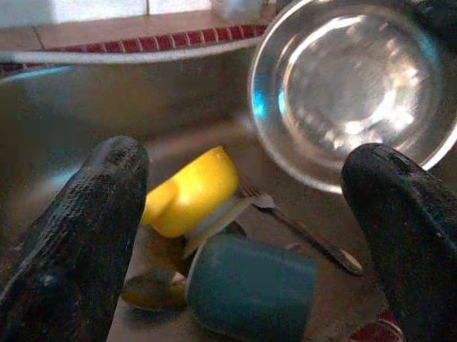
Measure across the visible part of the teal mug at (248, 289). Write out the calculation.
Actual span ≈ 9.6 cm
Endpoints: (191, 268), (310, 313)
Span in pixels = √((310 − 191)² + (313 − 268)²) = 127 px
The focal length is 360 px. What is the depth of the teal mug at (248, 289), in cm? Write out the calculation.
Distance = focal length × actual span ÷ span in pixels = 360 × 9.6 ÷ 127 = 27.2 cm
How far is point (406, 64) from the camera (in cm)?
24.9
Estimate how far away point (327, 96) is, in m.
0.274
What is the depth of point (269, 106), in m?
0.282
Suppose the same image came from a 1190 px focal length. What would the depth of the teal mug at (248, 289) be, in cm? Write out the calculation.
Distance = focal length × actual span ÷ span in pixels = 1190 × 9.6 ÷ 127 = 90.0 cm
